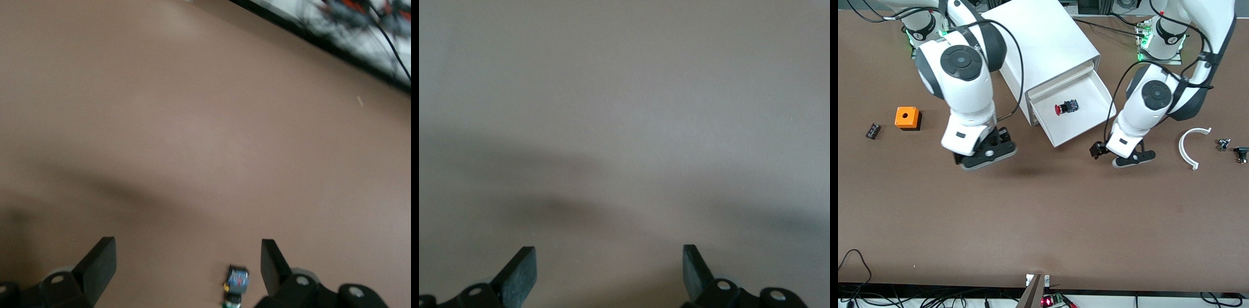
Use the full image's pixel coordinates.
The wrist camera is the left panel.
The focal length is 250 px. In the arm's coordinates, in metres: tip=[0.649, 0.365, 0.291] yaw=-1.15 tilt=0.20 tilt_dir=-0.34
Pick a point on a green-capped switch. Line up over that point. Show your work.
Green-capped switch: at (235, 282)
Where the gripper would land: (177, 192)
Error right in the picture ≈ 0.102 m
Error up in the picture ≈ -0.162 m
Picture right, in the arm's axes = (cos(yaw), sin(yaw)) = (cos(-1.15), sin(-1.15)) = (0.408, -0.913)
Picture up, in the arm's axes = (-sin(yaw), cos(yaw)) = (0.913, 0.408)
Move = error right × picture right + error up × picture up = 0.102 × (0.408, -0.913) + (-0.162) × (0.913, 0.408) = (-0.106, -0.159) m
Target = tip + move = (0.649, 0.365) + (-0.106, -0.159) = (0.543, 0.206) m
Length of the move = √((-0.106)² + (-0.159)²) = 0.191 m
Already lined up (within 0.02 m)? 0.191 ≥ 0.02, so no
